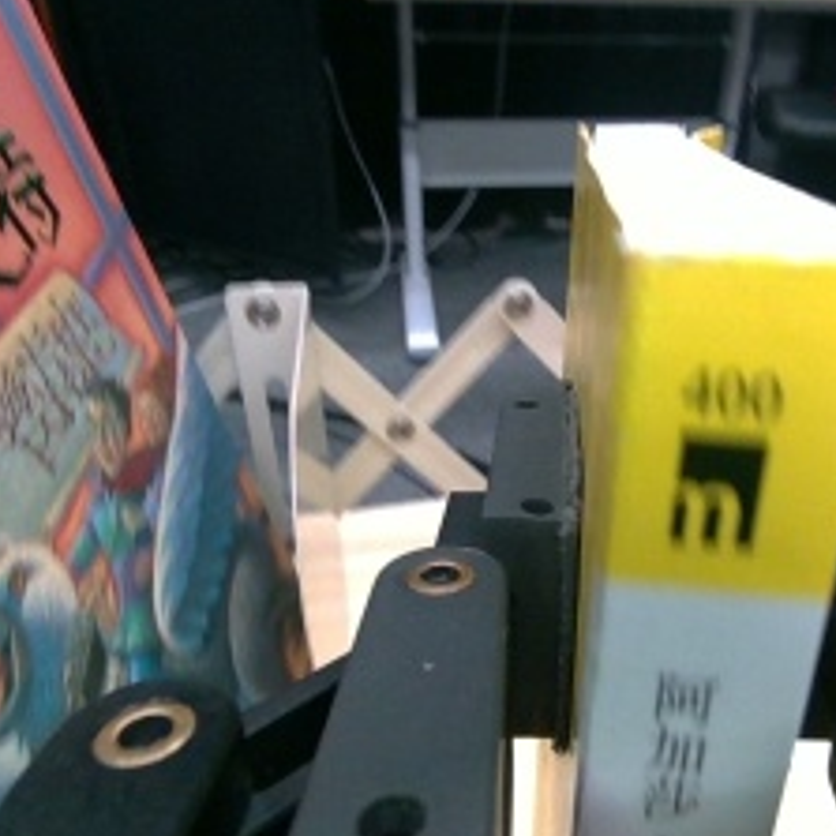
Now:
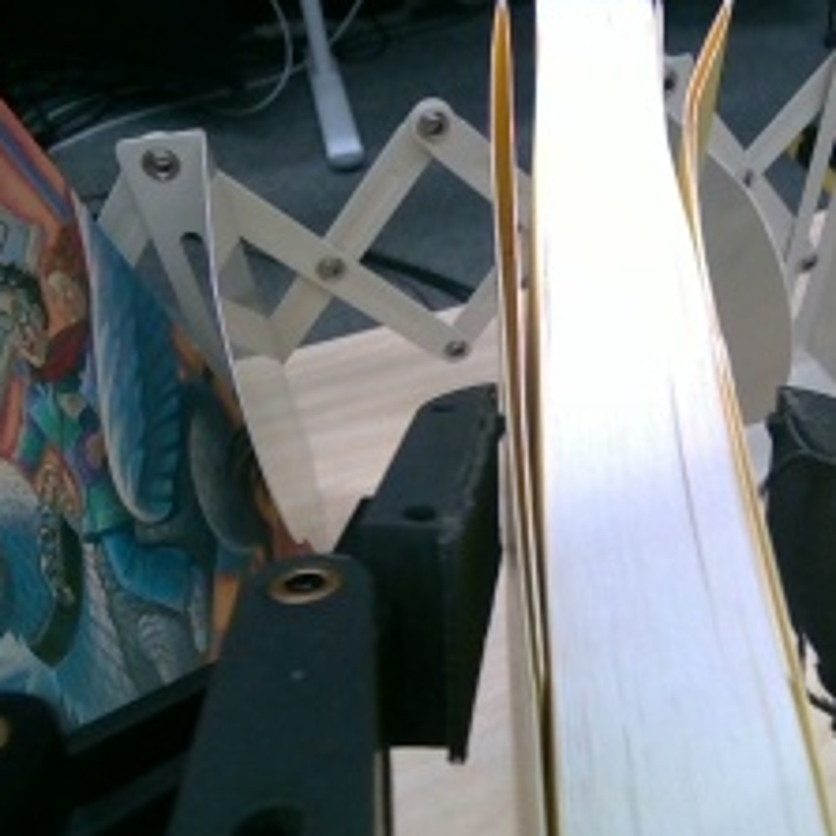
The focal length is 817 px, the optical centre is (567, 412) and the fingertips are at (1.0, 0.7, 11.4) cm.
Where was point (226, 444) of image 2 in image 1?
[269, 590]
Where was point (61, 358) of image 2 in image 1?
[133, 471]
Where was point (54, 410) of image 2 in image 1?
[114, 520]
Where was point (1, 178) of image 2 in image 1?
[122, 302]
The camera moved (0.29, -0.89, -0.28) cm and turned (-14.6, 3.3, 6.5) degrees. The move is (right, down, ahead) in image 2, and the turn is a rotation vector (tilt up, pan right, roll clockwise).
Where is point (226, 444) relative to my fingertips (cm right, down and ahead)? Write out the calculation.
Match in image 1: (269, 590)
Lens distortion: small
Corrected for the turn = (269, 590) rotated by (14.6, -3.3, -6.5) degrees = (234, 416)
Shift in y = 416 - 444 = -28 px
Pixels from centre = 416 - 412 = 4 px
Depth = (focal length * move down - pixels from centre * move ahead) / shift = (817 * (-0.89) - 4 * (-0.28)) / (-28) = (-727.13 - (-1.12)) / (-28) = -726.01 / (-28) = 25.9 cm
Right of the camera = (x - centre x) * depth / focal length = (226 - 567) * 25.9 / 817 = -10.8 cm
Down from the camera = (y - centre y) * depth / focal length = (444 - 412) * 25.9 / 817 = 1.0 cm
From the fingertips = (right, down, depth) - fingertips = (-10.8, 1.0, 25.9) - (1.0, 0.7, 11.4) = (-11.8, 0.3, 14.5) cm
Would the fingertips close on that exact spot? no
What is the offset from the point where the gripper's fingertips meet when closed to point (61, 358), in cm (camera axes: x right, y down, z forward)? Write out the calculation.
Match in image 1: (133, 471)
Lens distortion: small
Corrected for the turn = (133, 471) rotated by (14.6, -3.3, -6.5) degrees = (65, 314)
Shift in y = 314 - 358 = -44 px
Pixels from centre = 314 - 412 = -98 px
Depth = (focal length * move down - pixels from centre * move ahead) / shift = (817 * (-0.89) - (-98) * (-0.28)) / (-44) = (-727.13 - 27.44) / (-44) = -754.57 / (-44) = 17.1 cm
Right of the camera = (x - centre x) * depth / focal length = (61 - 567) * 17.1 / 817 = -10.6 cm
Down from the camera = (y - centre y) * depth / focal length = (358 - 412) * 17.1 / 817 = -1.1 cm
From the fingertips = (right, down, depth) - fingertips = (-10.6, -1.1, 17.1) - (1.0, 0.7, 11.4) = (-11.6, -1.8, 5.7) cm
Would the fingertips close on that exact spot? no
